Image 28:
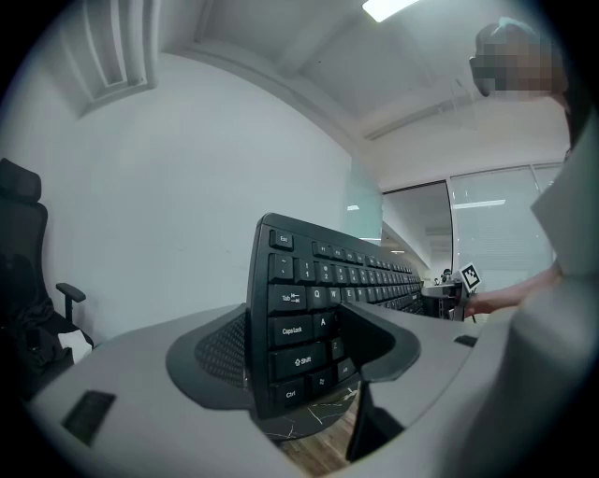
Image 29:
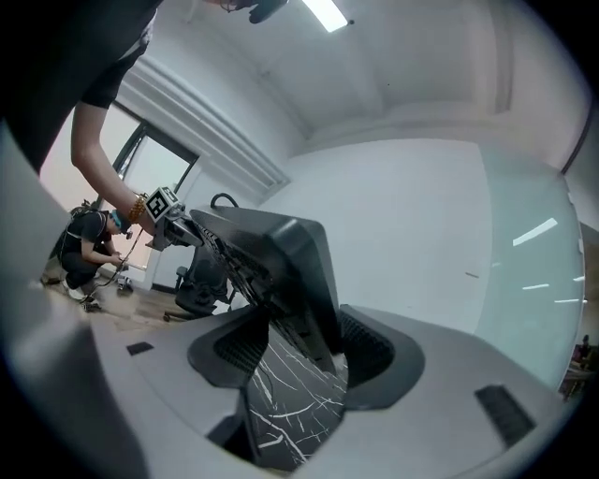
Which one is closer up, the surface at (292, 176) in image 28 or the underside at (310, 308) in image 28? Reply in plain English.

Looking at the surface at (292, 176) in image 28 and the underside at (310, 308) in image 28, what sits nearer the lens is the underside at (310, 308) in image 28.

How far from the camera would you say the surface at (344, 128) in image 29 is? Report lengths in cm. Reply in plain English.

The camera depth at the surface at (344, 128) in image 29 is 183.4 cm.

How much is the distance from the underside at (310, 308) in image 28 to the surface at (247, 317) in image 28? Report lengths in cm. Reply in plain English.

Measured in 3D, the distance from the underside at (310, 308) in image 28 to the surface at (247, 317) in image 28 is 4.7 cm.

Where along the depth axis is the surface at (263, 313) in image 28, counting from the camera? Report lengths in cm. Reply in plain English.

The z-distance from the camera to the surface at (263, 313) in image 28 is 9.0 cm.

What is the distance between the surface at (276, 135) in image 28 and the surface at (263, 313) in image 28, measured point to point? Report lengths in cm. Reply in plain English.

A straight line from the surface at (276, 135) in image 28 to the surface at (263, 313) in image 28 would be 130.7 cm long.

